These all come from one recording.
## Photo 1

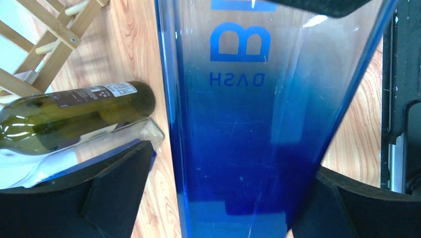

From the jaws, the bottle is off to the left as seen in the photo.
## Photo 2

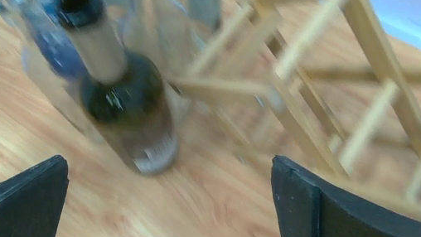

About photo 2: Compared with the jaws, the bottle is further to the left in the image.
